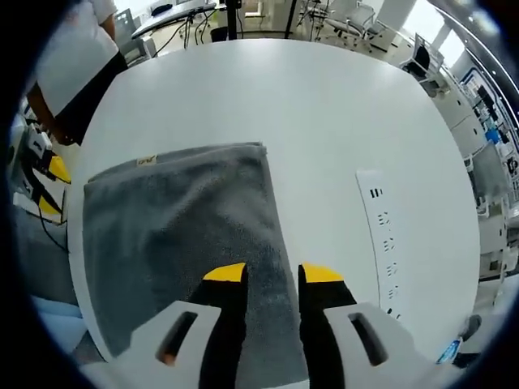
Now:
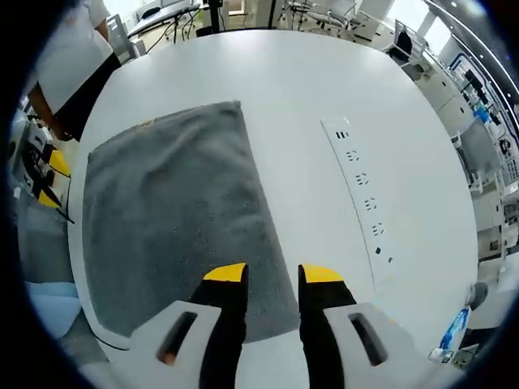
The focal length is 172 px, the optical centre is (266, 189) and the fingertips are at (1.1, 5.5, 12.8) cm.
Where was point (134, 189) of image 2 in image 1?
[138, 246]
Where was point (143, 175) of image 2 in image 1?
[148, 233]
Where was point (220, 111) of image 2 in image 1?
[240, 159]
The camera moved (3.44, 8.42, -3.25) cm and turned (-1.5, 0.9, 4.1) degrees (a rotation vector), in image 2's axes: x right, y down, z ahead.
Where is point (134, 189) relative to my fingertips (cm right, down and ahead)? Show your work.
Same point in image 1: (138, 246)
Lens distortion: too large to triangulate
Depth by eye ~ 20.3 cm
Right of the camera ~ -19.9 cm
Down from the camera ~ 0.0 cm
From the fingertips = (right, down, depth) - fingertips = (-19.9, 0.0, 20.3) - (1.1, 5.5, 12.8) = (-21.0, -5.5, 7.5) cm
Is that point where the fingertips would close? no
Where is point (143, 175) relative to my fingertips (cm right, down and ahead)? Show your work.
Same point in image 1: (148, 233)
Lens distortion: too large to triangulate
Depth by eye ~ 21.1 cm
Right of the camera ~ -18.4 cm
Down from the camera ~ -2.1 cm
From the fingertips = (right, down, depth) - fingertips = (-18.4, -2.1, 21.1) - (1.1, 5.5, 12.8) = (-19.5, -7.6, 8.3) cm
Is that point where the fingertips would close? no
